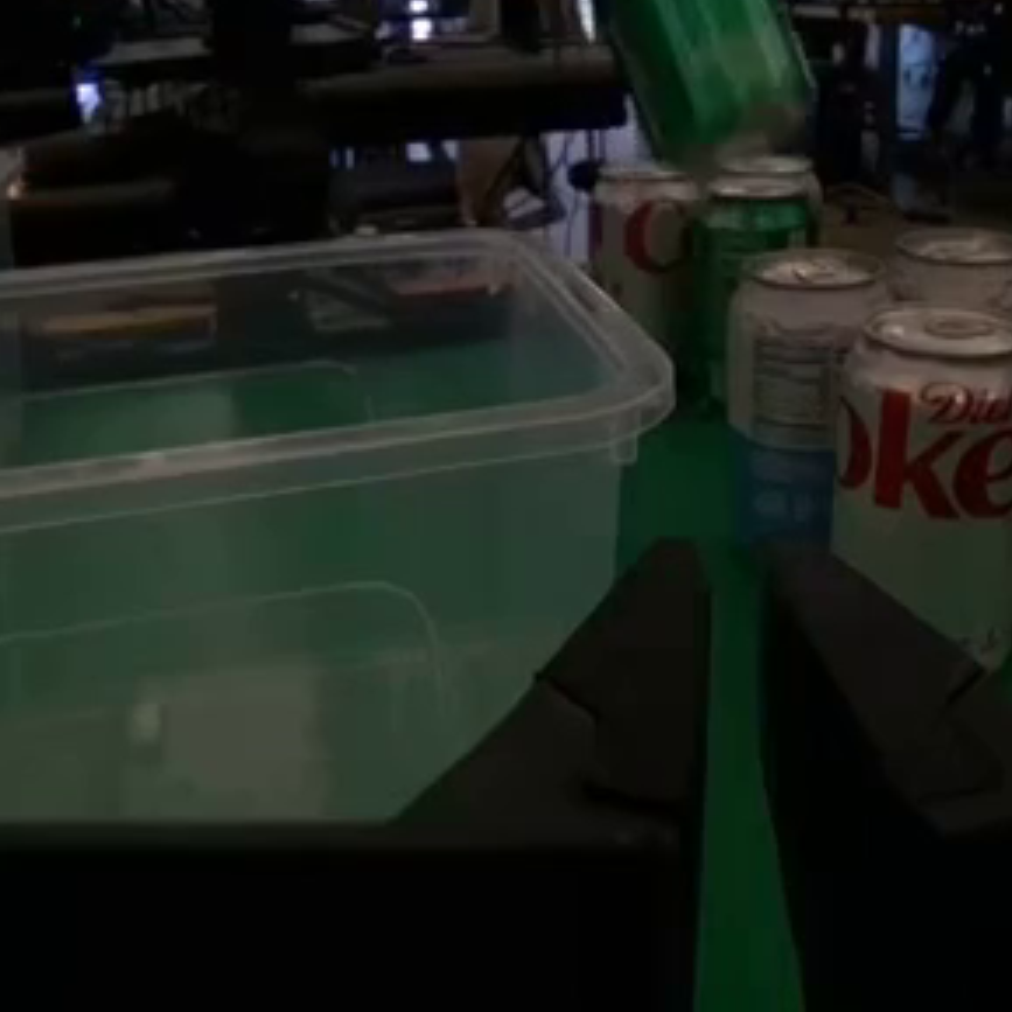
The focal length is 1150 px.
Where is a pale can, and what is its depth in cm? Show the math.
Position in the image: (810, 295)
Endpoints: (751, 538), (823, 249)
Span in pixels = sqrt((823 - 751)^2 + (538 - 249)^2) = 298 px
Physical span ≈ 11.8 cm
Distance = focal length * physical span / span in pixels = 1150 * 11.8 / 298 = 45.5 cm
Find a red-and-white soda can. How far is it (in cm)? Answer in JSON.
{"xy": [943, 414], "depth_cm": 34.1}
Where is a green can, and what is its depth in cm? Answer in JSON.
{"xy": [758, 222], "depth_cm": 62.3}
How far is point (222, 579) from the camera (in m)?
0.262
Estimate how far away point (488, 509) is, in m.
0.271
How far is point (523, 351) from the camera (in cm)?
35.3
